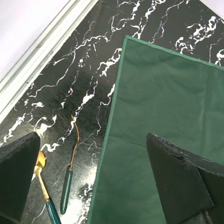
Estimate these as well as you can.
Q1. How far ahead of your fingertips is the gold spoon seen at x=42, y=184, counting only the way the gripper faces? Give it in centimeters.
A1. 3.8 centimeters

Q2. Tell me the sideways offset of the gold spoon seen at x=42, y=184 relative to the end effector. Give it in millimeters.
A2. 101 millimeters to the left

